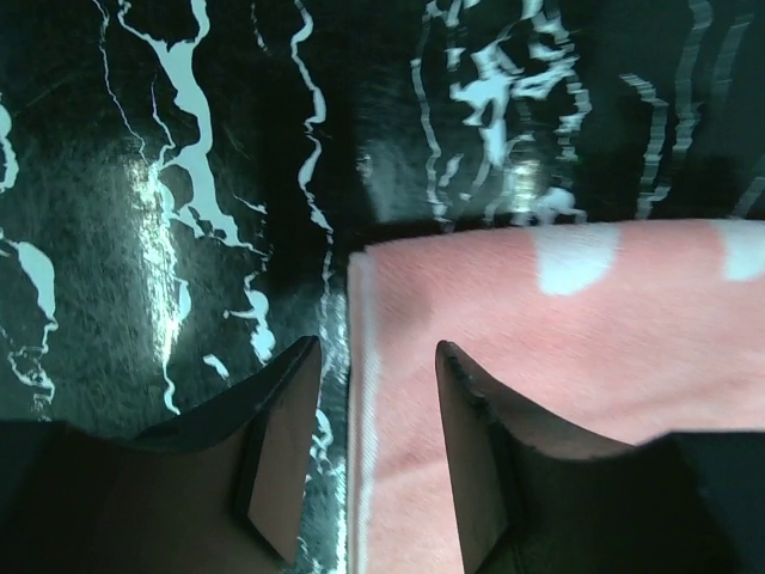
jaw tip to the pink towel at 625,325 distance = 11 centimetres
